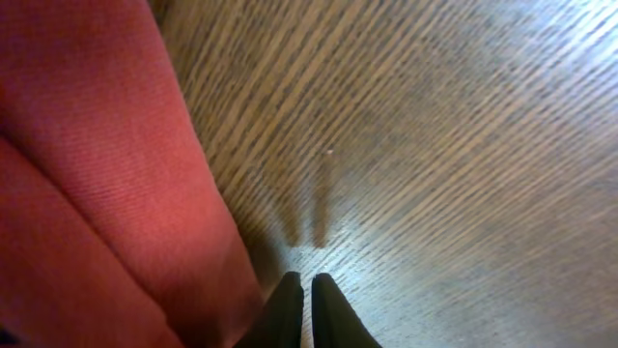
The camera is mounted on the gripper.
Q1. How much must you move, and which ways, to put your fingers on the fabric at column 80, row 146? [inches] Answer in a sentence.
A1. The three-part move needed to put the fingertips on the fabric is 1.3 inches to the left, 2.2 inches up and 1.1 inches back.

